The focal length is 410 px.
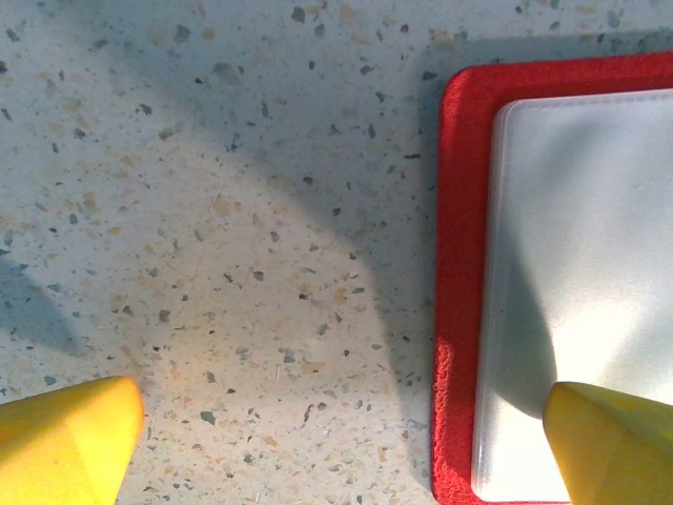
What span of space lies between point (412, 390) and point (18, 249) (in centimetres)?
9.5

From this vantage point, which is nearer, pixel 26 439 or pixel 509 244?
pixel 26 439

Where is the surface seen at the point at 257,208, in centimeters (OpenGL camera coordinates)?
(-1.6, 0.9, -8.5)

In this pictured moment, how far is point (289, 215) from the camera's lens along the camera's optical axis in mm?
85

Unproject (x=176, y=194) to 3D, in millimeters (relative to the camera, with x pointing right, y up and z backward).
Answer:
(-33, 12, -84)

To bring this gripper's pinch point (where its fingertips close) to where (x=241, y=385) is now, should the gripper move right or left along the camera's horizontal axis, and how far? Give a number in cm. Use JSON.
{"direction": "left", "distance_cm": 2.4}

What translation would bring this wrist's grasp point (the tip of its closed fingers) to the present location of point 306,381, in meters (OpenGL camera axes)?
(-0.008, 0.003, -0.005)

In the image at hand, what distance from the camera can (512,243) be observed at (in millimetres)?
86

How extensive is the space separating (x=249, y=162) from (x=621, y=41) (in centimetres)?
7.3

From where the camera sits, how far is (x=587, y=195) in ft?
0.266

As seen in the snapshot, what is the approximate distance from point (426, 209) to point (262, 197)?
0.034 metres

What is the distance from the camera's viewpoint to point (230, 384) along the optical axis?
98mm

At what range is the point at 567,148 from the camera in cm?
7.8

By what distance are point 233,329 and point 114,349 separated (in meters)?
0.029

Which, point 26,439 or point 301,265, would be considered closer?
point 26,439

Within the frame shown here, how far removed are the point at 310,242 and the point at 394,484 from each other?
70mm

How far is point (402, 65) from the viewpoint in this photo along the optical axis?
3.00 inches

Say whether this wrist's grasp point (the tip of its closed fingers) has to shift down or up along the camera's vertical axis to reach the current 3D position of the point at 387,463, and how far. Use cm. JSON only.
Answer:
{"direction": "down", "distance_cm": 2.1}

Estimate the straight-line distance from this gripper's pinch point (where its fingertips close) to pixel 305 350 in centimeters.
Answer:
1.4

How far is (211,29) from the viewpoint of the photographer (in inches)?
2.94

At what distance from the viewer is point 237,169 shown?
8.2cm

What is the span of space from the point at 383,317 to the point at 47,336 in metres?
0.078

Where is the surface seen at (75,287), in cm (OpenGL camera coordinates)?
(-5.8, -0.8, -9.1)

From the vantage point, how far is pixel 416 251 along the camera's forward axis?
8.8cm

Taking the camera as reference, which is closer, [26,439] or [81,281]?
[26,439]
